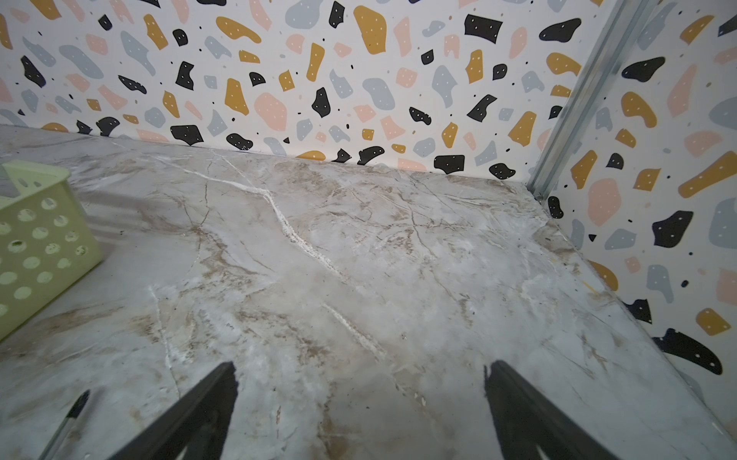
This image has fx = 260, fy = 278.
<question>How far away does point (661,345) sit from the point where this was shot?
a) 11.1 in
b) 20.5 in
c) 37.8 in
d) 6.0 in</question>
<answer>a)</answer>
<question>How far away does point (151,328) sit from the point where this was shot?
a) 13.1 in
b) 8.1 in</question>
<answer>b)</answer>
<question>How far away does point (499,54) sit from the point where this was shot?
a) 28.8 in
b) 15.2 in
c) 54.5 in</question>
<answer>b)</answer>
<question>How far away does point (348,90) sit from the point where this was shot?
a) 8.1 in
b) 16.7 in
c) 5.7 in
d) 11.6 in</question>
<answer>b)</answer>
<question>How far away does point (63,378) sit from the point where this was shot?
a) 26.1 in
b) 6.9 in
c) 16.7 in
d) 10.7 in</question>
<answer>b)</answer>
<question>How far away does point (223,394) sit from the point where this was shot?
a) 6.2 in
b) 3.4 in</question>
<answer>b)</answer>
